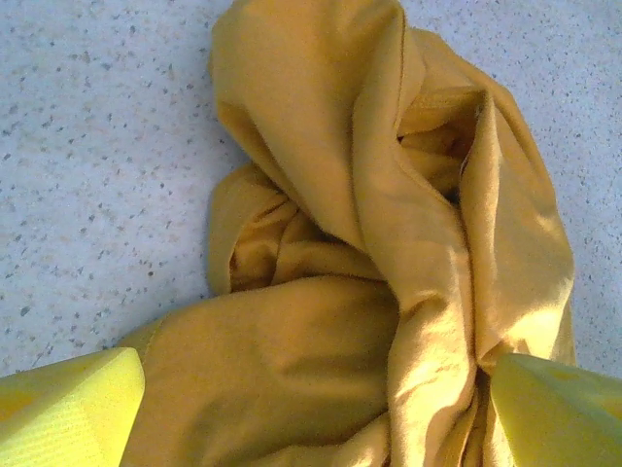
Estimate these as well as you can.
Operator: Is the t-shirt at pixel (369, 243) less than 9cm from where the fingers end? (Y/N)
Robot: Y
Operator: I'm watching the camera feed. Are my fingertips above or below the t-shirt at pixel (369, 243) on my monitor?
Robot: below
